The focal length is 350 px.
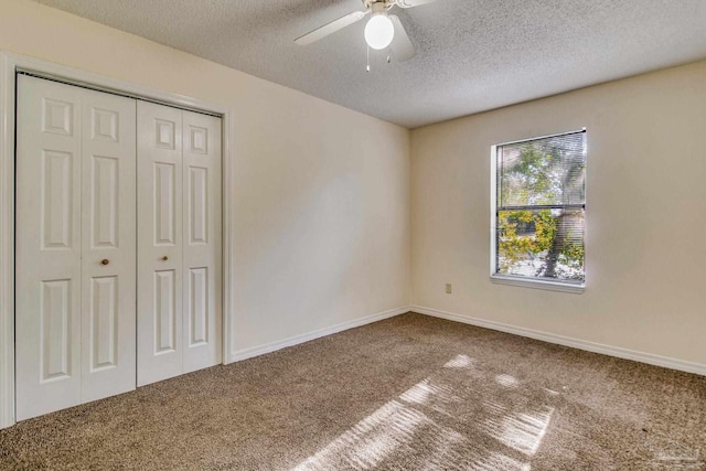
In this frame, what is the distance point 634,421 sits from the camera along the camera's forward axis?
202 cm

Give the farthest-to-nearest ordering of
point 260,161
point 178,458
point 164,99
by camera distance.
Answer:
point 260,161, point 164,99, point 178,458

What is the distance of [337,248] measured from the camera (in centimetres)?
376

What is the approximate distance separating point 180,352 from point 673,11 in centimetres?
395

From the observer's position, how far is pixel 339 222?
12.4ft

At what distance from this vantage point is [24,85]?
2041 millimetres

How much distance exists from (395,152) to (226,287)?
2695mm

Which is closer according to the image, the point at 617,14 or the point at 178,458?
the point at 178,458

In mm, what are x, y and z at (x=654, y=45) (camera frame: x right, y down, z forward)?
(2107, -1325, 2430)

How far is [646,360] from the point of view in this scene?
291cm

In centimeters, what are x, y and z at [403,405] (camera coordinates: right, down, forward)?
(32, 109, 223)

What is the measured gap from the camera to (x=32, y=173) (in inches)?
81.0

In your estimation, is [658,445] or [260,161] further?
[260,161]

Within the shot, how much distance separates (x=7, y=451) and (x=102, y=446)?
44 centimetres

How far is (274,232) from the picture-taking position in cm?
318

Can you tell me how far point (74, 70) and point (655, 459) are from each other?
386 cm

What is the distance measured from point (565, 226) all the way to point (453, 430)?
2.38m

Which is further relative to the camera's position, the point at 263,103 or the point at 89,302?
the point at 263,103

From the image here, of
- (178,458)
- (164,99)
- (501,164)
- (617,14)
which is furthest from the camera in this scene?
(501,164)

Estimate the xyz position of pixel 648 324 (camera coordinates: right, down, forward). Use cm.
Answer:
(247, 75, 291)

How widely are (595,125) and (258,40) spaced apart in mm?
2948

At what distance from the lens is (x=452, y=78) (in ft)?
9.85

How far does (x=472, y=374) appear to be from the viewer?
2701 millimetres
